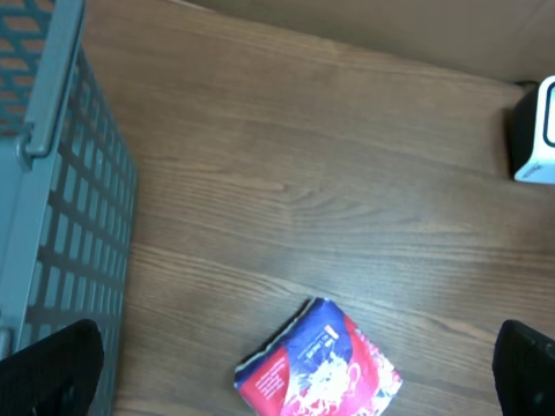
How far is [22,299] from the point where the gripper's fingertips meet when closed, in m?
0.164

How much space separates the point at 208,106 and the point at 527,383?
52.3cm

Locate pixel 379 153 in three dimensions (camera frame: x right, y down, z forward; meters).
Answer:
(0.144, -0.077, 0.523)

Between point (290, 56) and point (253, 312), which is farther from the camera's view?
point (290, 56)

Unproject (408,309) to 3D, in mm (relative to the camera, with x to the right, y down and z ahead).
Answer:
(162, 125, 457)

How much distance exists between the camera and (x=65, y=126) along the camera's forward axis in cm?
26.4

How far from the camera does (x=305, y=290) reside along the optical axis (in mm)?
462

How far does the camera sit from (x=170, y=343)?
44.0 centimetres

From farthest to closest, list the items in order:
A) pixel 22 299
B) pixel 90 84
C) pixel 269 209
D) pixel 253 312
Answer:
pixel 269 209, pixel 253 312, pixel 90 84, pixel 22 299

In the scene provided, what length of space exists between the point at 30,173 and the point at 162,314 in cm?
27.8

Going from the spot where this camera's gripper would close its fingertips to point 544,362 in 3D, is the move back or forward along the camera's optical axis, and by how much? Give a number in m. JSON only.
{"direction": "back", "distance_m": 0.025}

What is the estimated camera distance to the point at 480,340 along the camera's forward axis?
44.6 cm

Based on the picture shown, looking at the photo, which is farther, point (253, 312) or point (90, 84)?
point (253, 312)

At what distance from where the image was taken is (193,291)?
1.507 ft

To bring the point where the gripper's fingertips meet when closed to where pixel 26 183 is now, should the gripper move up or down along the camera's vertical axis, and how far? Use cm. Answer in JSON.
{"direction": "up", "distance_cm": 4.8}

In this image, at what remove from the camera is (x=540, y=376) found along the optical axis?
2.76 inches

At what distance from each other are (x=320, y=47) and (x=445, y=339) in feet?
1.476

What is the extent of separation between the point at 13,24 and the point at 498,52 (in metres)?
0.589

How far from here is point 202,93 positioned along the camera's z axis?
549 mm

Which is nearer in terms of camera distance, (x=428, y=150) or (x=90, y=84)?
(x=90, y=84)

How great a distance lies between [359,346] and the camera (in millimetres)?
389

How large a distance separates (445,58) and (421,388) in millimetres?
471

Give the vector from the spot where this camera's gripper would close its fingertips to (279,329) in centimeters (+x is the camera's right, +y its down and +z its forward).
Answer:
(0.0, 11.1, 35.2)

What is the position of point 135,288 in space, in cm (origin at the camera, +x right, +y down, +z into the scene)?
(-17.1, 9.7, 45.9)

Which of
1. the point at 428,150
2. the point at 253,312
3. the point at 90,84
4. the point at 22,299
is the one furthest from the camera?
the point at 428,150

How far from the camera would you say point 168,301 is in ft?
1.494

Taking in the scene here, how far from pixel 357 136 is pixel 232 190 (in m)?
0.192
